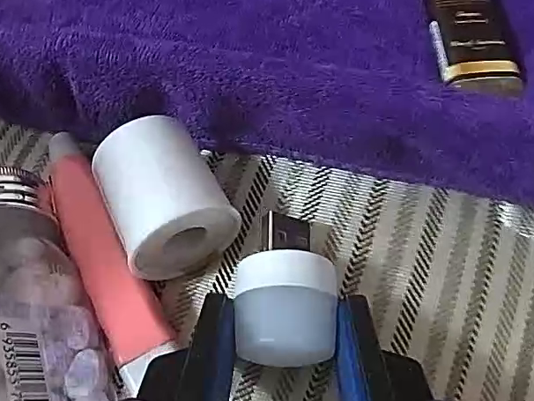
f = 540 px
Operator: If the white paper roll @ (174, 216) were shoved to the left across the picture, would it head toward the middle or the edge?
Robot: The edge
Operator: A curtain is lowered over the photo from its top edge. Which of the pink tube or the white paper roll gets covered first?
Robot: The white paper roll
